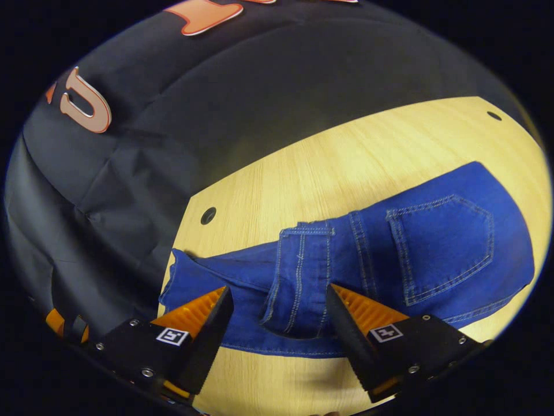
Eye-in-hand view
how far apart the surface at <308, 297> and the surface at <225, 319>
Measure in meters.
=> 0.08
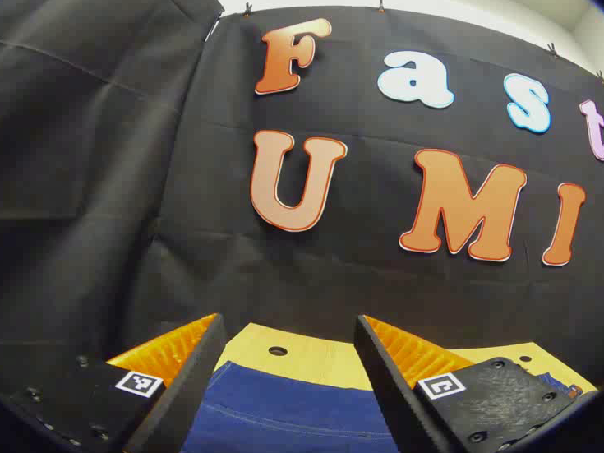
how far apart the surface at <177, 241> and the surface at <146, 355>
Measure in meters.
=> 0.95
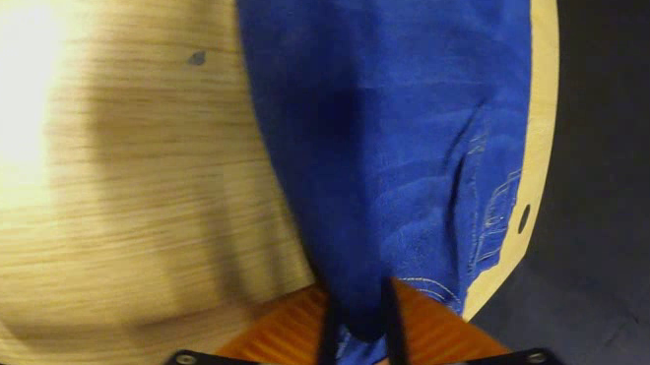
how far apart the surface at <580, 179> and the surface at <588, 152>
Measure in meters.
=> 0.04
